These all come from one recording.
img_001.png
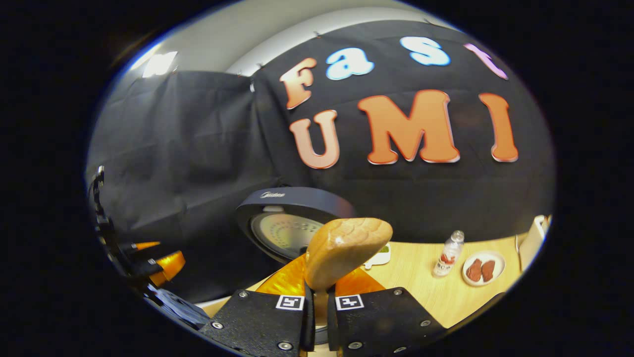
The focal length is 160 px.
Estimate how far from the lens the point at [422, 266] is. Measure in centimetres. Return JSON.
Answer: {"answer_cm": 40.9}
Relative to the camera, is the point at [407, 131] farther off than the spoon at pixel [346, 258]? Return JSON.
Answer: {"answer": true}
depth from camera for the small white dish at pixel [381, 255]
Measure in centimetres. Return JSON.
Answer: {"answer_cm": 53.6}
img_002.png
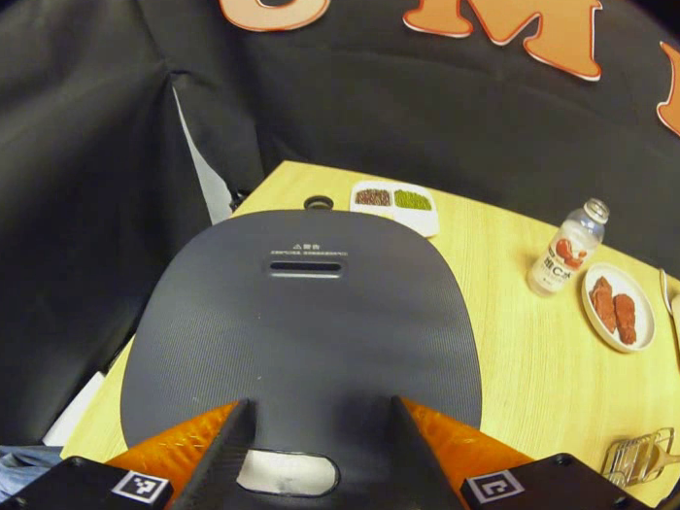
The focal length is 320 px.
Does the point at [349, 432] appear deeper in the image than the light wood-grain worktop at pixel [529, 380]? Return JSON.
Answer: {"answer": false}
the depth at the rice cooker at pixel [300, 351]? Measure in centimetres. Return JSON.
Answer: {"answer_cm": 17.6}
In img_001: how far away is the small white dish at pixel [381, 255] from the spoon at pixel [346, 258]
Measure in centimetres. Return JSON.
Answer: {"answer_cm": 59.5}
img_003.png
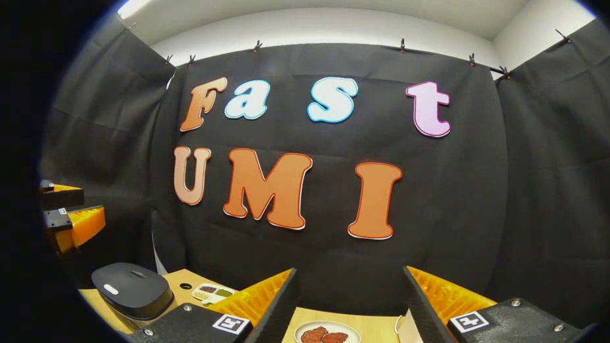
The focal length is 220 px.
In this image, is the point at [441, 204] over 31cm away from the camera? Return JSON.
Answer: {"answer": true}
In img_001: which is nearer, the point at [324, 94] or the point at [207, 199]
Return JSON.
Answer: {"answer": "point at [324, 94]"}
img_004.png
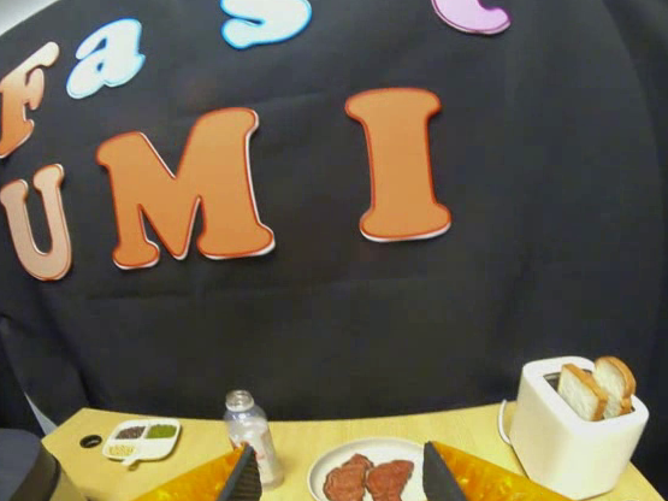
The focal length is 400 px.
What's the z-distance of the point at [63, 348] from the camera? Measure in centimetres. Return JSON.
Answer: {"answer_cm": 79.0}
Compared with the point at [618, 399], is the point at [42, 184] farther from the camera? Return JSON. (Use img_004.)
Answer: {"answer": true}
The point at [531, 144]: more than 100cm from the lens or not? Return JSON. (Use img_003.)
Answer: {"answer": false}
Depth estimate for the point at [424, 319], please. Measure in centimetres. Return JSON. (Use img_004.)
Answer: {"answer_cm": 70.4}
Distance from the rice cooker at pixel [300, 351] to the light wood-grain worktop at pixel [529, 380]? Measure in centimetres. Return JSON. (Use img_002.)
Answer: {"answer_cm": 33.1}
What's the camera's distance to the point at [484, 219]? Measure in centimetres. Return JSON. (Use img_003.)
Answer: {"answer_cm": 57.5}
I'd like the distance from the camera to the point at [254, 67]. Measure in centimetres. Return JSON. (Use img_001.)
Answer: {"answer_cm": 87.1}
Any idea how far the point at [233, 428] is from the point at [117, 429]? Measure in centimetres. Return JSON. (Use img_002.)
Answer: {"answer_cm": 32.0}
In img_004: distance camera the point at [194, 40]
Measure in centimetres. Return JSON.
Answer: {"answer_cm": 65.3}
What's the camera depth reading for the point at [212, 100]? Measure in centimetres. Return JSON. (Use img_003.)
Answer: {"answer_cm": 96.0}
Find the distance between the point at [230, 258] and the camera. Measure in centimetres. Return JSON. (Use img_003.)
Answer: {"answer_cm": 82.6}
